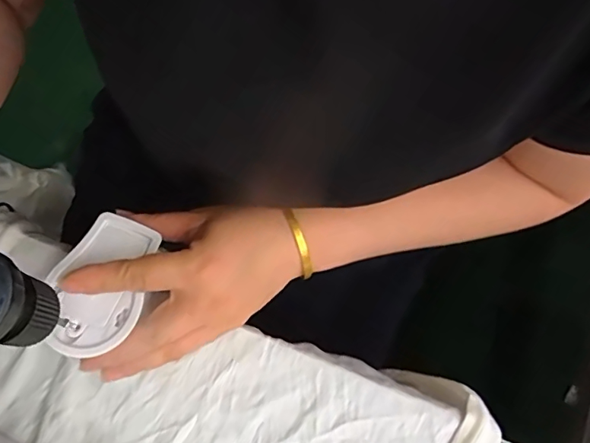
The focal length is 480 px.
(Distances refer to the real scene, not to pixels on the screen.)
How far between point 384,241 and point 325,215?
5.5 centimetres

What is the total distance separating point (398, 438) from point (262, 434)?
0.09m

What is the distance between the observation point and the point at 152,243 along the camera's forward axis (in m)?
0.30

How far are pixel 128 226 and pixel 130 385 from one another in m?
0.11

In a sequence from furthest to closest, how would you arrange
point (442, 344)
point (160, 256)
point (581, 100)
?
point (442, 344) → point (160, 256) → point (581, 100)

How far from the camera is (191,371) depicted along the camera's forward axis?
31.9cm

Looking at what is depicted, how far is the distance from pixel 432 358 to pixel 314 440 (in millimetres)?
264

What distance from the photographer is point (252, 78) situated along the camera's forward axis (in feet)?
0.81

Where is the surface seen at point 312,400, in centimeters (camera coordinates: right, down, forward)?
(1.1, 11.8, 31.7)

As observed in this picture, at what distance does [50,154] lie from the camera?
0.51m

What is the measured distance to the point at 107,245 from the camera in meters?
0.29

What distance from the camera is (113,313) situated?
28.0 cm

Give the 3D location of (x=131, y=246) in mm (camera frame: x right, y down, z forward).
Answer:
(-104, 16, 295)

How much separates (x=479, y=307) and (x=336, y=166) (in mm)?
359

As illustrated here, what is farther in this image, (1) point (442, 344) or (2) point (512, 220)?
(1) point (442, 344)

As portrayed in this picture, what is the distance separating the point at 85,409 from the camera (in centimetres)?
30.7

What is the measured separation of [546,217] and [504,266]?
0.587 ft

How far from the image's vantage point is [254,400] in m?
0.32

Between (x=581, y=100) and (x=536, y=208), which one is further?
(x=536, y=208)

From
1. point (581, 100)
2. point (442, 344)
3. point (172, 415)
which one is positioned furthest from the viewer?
point (442, 344)

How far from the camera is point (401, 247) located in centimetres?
35.8

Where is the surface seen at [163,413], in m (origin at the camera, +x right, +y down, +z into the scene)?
(-0.088, 0.128, 0.310)

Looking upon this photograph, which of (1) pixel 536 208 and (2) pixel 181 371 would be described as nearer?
(2) pixel 181 371
